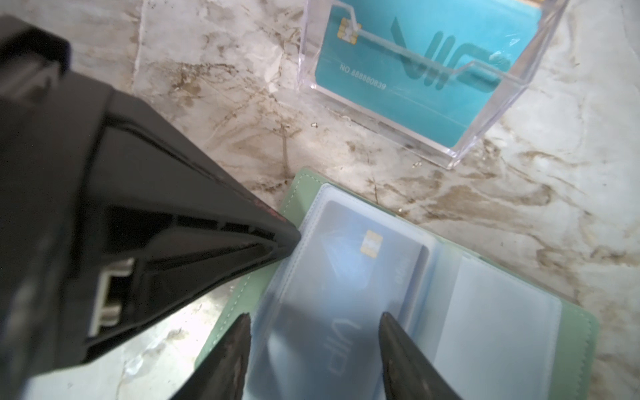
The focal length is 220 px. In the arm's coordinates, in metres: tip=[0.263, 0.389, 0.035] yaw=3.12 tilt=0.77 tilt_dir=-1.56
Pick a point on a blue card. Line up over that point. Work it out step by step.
Blue card: pixel (346, 277)
Spot straight below the gripper: (313, 322)
Error right in the image ~ 0.016 m
Error up in the image ~ 0.018 m
Image right, in the arm's axes = (cos(yaw), sin(yaw)) = (cos(3.12), sin(3.12)) = (-1.000, 0.022)
Image up, in the arm's axes = (-sin(yaw), cos(yaw)) = (-0.022, -1.000)
Move = error right * image right + error up * image up = 0.016 * (-1.000, 0.022) + 0.018 * (-0.022, -1.000) = (-0.016, -0.018) m
Goal = tip + move = (0.263, 0.389) + (-0.016, -0.018) = (0.247, 0.371) m
Length of the move = sqrt((-0.016)**2 + (-0.018)**2) = 0.024 m
Lined up already (within 0.02 m)? 0.024 >= 0.02, so no
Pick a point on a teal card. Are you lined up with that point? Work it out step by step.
Teal card: pixel (415, 103)
Spot straight below the gripper: (313, 322)
Error right in the image ~ 0.054 m
Error up in the image ~ 0.098 m
Image right, in the arm's axes = (cos(yaw), sin(yaw)) = (cos(3.12), sin(3.12)) = (-1.000, 0.022)
Image up, in the arm's axes = (-sin(yaw), cos(yaw)) = (-0.022, -1.000)
Move = error right * image right + error up * image up = 0.054 * (-1.000, 0.022) + 0.098 * (-0.022, -1.000) = (-0.056, -0.097) m
Goal = tip + move = (0.263, 0.389) + (-0.056, -0.097) = (0.207, 0.292) m
Length of the move = sqrt((-0.056)**2 + (-0.097)**2) = 0.112 m
Lined up (within 0.02 m)? 0.112 >= 0.02, so no
